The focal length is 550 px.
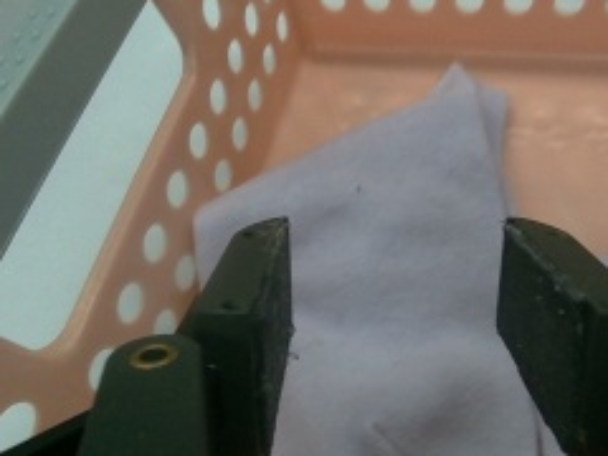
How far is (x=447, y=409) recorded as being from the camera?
0.407 ft

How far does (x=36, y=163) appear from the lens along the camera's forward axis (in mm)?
102

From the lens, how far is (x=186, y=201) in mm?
142

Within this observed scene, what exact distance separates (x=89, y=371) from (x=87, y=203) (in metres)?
0.095

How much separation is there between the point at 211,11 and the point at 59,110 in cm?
5.7

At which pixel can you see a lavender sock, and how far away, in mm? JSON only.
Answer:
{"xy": [388, 211], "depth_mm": 138}

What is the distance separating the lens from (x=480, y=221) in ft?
0.462

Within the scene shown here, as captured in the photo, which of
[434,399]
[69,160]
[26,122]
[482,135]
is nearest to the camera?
[26,122]

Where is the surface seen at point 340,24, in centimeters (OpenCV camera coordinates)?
(1.3, -7.0, 19.0)

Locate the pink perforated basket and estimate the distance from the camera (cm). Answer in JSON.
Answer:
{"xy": [604, 46], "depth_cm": 16.7}

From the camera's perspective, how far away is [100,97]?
0.731 ft

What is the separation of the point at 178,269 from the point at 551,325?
91 mm

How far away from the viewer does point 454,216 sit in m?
0.142

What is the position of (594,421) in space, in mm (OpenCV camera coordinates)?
(38, 26, 69)

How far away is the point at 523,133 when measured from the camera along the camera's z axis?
0.543ft

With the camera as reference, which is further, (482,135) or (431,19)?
(431,19)

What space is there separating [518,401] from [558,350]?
0.156 ft

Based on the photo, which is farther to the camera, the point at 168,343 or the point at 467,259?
the point at 467,259

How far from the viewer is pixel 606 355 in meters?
0.067
